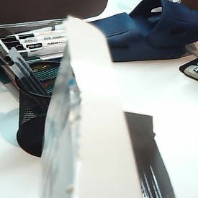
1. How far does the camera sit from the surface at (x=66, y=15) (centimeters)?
73.3 centimeters.
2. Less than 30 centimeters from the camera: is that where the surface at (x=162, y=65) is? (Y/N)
N.
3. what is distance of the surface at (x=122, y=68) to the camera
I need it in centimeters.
65.8 centimeters.
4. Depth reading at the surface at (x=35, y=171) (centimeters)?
41.0 centimeters.
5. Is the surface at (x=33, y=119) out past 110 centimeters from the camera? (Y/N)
N.
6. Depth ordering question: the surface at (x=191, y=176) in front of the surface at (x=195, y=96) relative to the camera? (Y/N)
Y.
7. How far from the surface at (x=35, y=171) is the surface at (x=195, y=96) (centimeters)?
34.1 centimeters.
